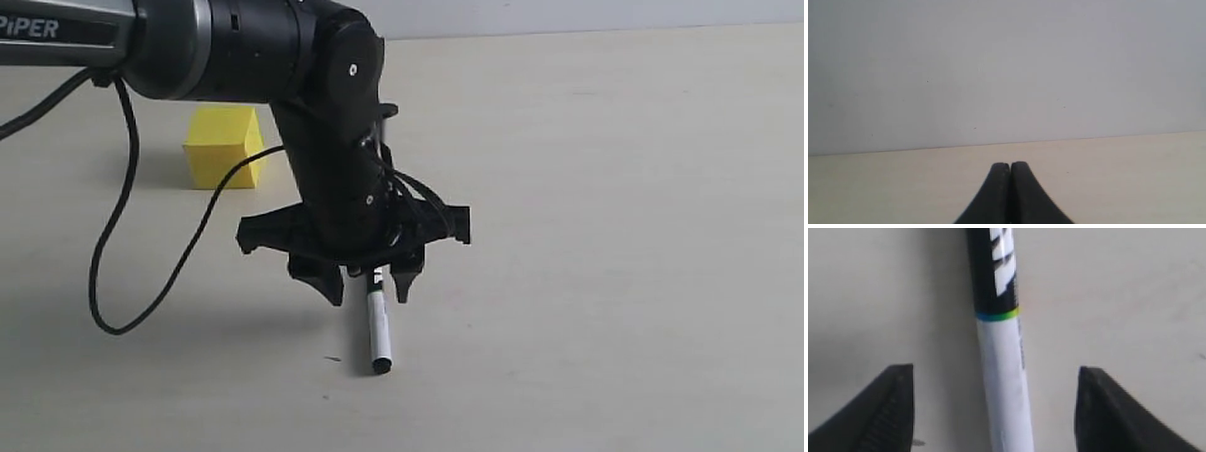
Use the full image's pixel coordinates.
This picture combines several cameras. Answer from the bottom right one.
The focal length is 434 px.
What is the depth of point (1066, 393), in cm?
16.4
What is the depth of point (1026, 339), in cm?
15.6
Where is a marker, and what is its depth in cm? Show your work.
Pixel: (1004, 382)
Opposite edges: (973, 293), (1016, 288)
Size in the image = √((1016 - 973)² + (293 - 288)²) = 43 px
Real size ≈ 1.4 cm
Distance from the camera = focal length · real size / size in the image = 434 · 1.4 / 43 = 14.1 cm
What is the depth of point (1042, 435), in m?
0.169
